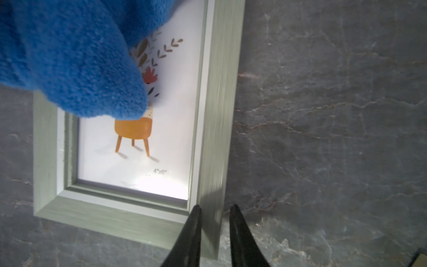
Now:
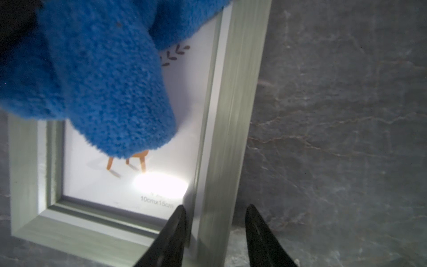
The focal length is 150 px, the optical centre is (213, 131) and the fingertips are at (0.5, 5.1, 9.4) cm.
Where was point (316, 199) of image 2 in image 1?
[300, 180]
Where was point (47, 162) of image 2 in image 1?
[64, 148]
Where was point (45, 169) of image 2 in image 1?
[63, 153]
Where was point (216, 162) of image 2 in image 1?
[207, 147]
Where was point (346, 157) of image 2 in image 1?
[326, 140]
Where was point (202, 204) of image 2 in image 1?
[197, 184]
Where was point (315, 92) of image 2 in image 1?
[294, 81]
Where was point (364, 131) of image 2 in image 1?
[339, 115]
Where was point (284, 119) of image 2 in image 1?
[268, 107]
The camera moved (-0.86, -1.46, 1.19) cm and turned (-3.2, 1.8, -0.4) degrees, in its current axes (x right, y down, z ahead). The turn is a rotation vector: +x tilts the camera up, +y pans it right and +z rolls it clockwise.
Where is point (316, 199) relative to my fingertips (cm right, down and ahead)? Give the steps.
Same point in image 1: (300, 180)
Lens distortion: small
Without the rotation = (300, 180) rotated by (3.2, -1.8, 0.4) degrees = (292, 171)
Shift in y = 171 - 199 = -28 px
Pixels from centre = 171 - 131 = 40 px
Depth = (focal length × move down - pixels from centre × move ahead) / shift = (150 × (-1.46) - 40 × 1.19) / (-28) = (-219 - 47.6) / (-28) = -266.6 / (-28) = 9.5 cm
Right of the camera ≈ 6.6 cm
Down from the camera ≈ 4.1 cm
From the fingertips = (right, down, depth) - fingertips = (6.6, 4.1, 9.5) - (0.5, 5.1, 9.4) = (6.1, -1.0, 0.1) cm
Would the fingertips close on that exact spot? no
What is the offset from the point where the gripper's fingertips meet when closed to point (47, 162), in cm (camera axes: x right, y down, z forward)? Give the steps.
Same point in image 1: (64, 148)
Lens distortion: small
Without the rotation = (64, 148) rotated by (3.2, -1.8, 0.4) degrees = (55, 139)
Shift in y = 139 - 162 = -23 px
Pixels from centre = 139 - 131 = 8 px
Depth = (focal length × move down - pixels from centre × move ahead) / shift = (150 × (-1.46) - 8 × 1.19) / (-23) = (-219 - 9.52) / (-23) = -228.52 / (-23) = 9.9 cm
Right of the camera = (x - centre x) × depth / focal length = (47 - 213) × 9.9 / 150 = -11.0 cm
Down from the camera = (y - centre y) × depth / focal length = (162 - 131) × 9.9 / 150 = 2.0 cm
From the fingertips = (right, down, depth) - fingertips = (-11.0, 2.0, 9.9) - (0.5, 5.1, 9.4) = (-11.5, -3.1, 0.5) cm
Would the fingertips close on that exact spot? no
